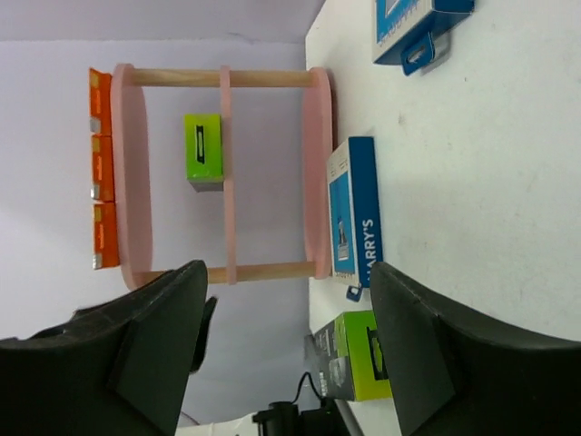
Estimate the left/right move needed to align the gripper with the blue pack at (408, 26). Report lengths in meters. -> 0.101 m to the right
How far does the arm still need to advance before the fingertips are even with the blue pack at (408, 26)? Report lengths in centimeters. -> 22.1 cm
